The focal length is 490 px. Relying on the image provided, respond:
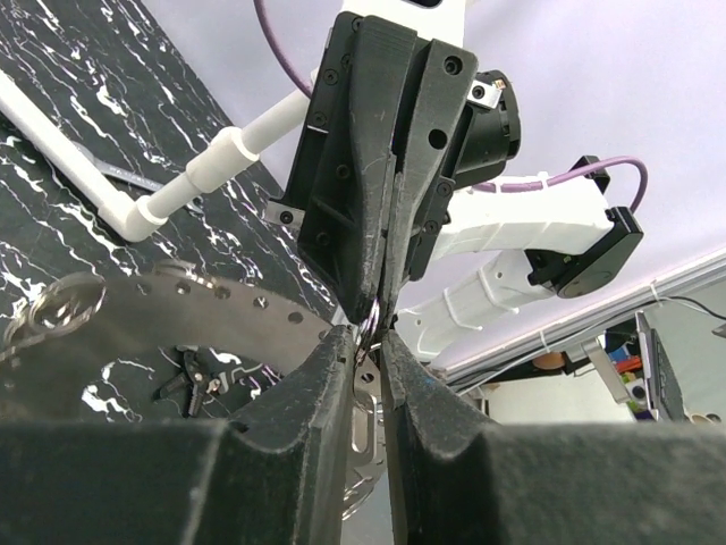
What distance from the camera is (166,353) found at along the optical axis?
48.5 cm

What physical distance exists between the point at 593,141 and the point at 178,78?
2.109ft

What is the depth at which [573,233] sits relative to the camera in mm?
429

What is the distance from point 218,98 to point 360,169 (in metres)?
0.753

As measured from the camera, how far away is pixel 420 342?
615 millimetres

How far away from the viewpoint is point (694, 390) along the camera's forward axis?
10.095 feet

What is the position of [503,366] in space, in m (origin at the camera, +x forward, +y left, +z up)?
(0.942, -0.272, -0.181)

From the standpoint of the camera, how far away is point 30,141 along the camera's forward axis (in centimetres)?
46.3

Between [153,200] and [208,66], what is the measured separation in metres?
0.433

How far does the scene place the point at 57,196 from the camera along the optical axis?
1.521 ft

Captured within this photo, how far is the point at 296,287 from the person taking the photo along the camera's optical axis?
749 mm

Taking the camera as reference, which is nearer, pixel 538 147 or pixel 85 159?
pixel 85 159

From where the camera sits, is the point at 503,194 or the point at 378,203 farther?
the point at 503,194

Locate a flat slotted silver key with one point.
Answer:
(363, 411)

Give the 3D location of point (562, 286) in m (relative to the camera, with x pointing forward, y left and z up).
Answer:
(0.494, -0.203, -0.014)

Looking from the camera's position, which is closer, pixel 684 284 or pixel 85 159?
pixel 85 159

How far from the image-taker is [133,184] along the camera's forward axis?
0.551m

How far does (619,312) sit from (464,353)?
0.297m
